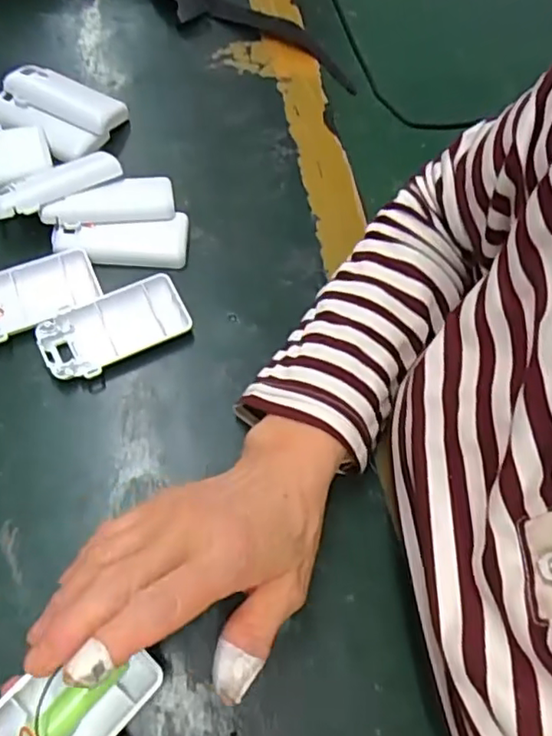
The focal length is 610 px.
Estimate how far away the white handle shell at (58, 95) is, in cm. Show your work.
Edges: (10, 72), (122, 124)
Physical span: about 9.6 cm
Span in the image = sqrt((122 - 10)^2 + (124 - 72)^2) = 123 px
Distance = focal length * physical span / span in the image = 610 * 9.6 / 123 = 47.6 cm
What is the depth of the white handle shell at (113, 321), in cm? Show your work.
Edges: (43, 362), (182, 300)
Physical span: about 9.8 cm
Span in the image = sqrt((182 - 43)^2 + (362 - 300)^2) = 152 px
Distance = focal length * physical span / span in the image = 610 * 9.8 / 152 = 39.3 cm
